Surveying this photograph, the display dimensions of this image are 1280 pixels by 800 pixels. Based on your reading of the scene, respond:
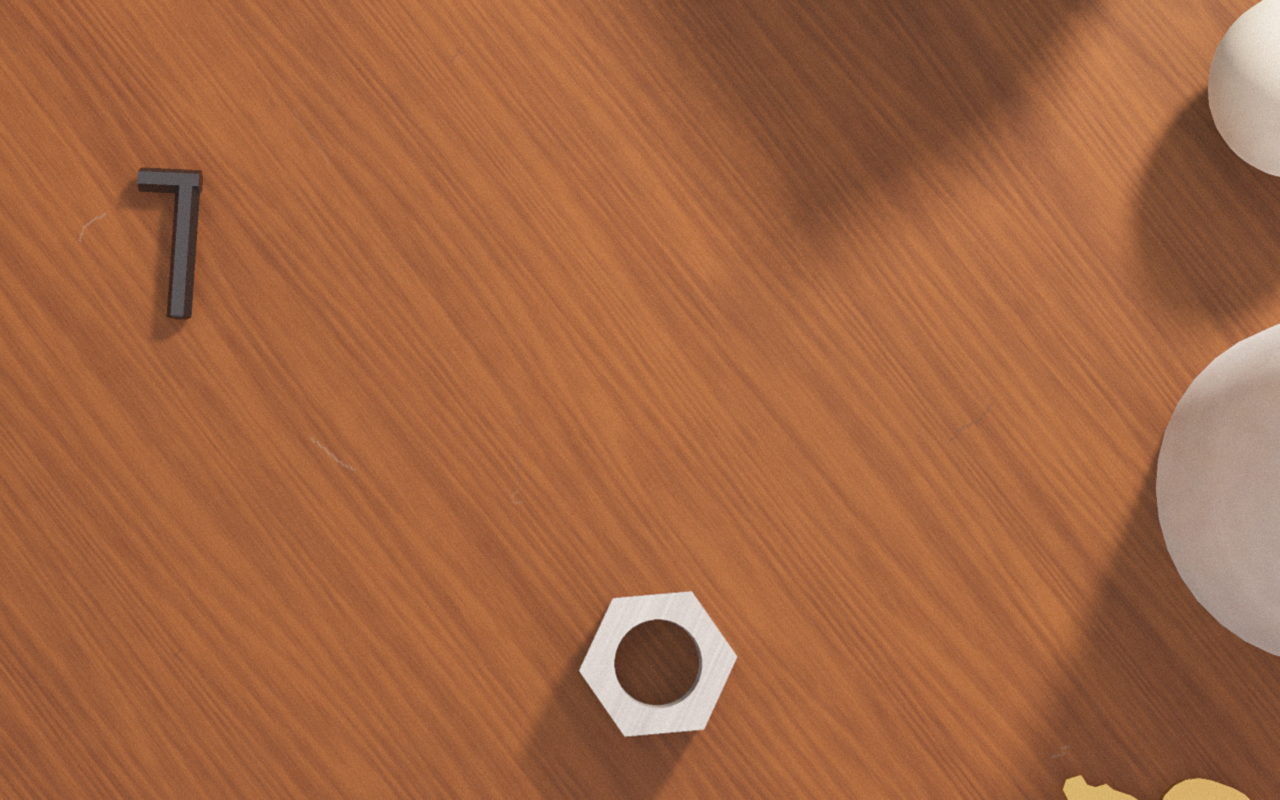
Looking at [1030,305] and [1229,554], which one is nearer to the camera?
[1229,554]

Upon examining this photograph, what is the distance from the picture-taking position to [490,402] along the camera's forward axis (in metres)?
0.508

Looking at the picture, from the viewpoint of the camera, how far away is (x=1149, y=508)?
509mm

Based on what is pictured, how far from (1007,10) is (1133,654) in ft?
0.534

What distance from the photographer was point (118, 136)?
1.685 feet

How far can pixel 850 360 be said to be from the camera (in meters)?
0.511

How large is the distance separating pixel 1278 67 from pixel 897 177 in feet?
0.307

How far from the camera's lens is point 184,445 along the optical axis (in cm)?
50.6

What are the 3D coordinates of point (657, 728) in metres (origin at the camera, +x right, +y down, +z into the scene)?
(0.004, 0.076, 0.484)

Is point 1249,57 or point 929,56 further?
point 929,56

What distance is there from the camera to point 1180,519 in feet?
1.610

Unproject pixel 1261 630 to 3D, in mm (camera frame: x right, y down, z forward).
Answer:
(144, 53, 482)

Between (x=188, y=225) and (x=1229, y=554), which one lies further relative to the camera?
(x=188, y=225)

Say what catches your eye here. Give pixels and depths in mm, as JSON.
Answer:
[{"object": "nut", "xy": [701, 690], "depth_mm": 485}]

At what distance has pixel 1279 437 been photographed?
419 mm

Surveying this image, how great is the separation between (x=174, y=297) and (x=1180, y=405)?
0.246m

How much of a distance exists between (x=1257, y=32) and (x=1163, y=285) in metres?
0.066

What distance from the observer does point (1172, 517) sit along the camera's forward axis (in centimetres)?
49.7
